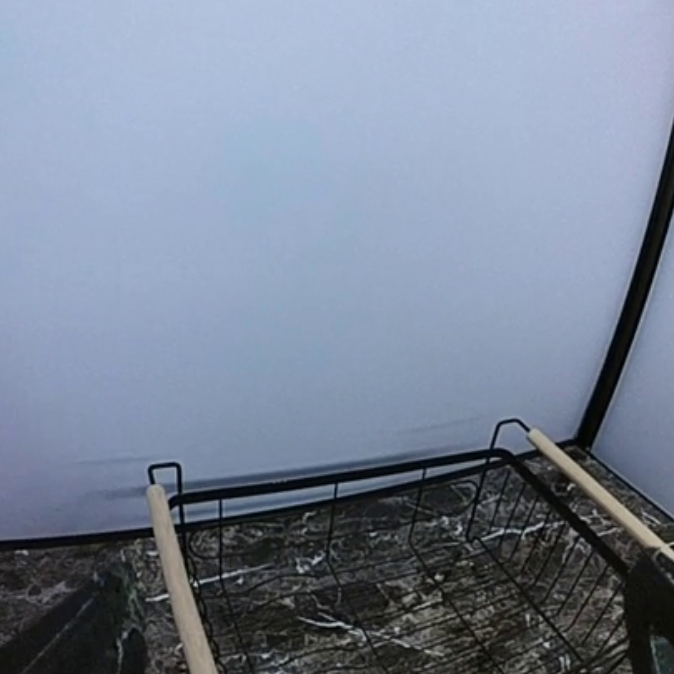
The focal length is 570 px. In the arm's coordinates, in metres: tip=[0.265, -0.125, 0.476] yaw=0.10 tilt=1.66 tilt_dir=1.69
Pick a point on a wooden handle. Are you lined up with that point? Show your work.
Wooden handle: at (193, 636)
Spot straight below the gripper: below the image
Offset right in the image ≈ -0.085 m
Offset up in the image ≈ 0.172 m
Image right, in the arm's axes = (cos(yaw), sin(yaw)) = (cos(0.10), sin(0.10)) = (0.995, 0.100)
Image up, in the arm's axes = (-sin(yaw), cos(yaw)) = (-0.100, 0.995)
Move = offset right · image right + offset up · image up = -0.085 · (0.995, 0.100) + 0.172 · (-0.100, 0.995) = (-0.102, 0.163) m
New position = tip + move = (0.265, -0.125) + (-0.102, 0.163) = (0.163, 0.038) m
Length of the move = √((-0.102)² + 0.163²) = 0.192 m
Lined up (within 0.02 m)? 0.192 ≥ 0.02, so no
